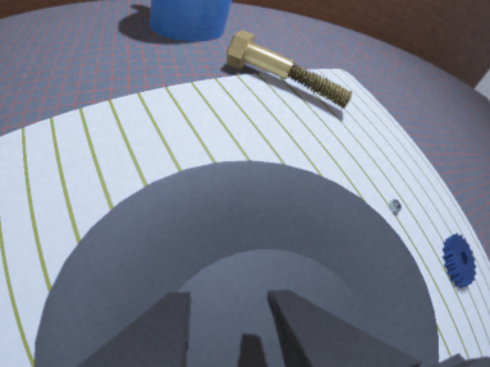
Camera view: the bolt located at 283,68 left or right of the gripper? right
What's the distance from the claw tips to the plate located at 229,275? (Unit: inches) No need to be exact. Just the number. 1
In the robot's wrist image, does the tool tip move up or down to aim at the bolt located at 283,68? up
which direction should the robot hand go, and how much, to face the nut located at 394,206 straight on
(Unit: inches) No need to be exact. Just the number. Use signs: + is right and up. 5, 0
